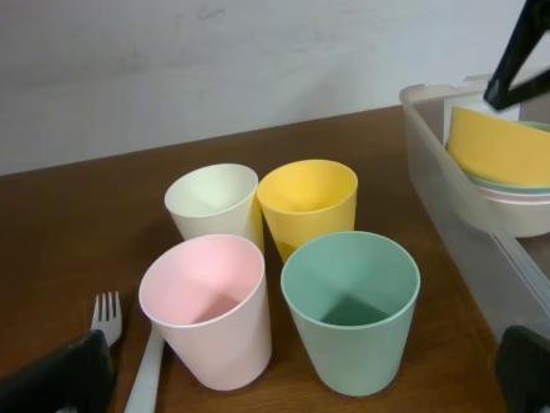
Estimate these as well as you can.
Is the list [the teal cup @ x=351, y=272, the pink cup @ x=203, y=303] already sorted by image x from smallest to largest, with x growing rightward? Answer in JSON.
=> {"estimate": "no"}
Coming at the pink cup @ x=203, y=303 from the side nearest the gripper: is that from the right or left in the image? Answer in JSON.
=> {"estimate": "right"}
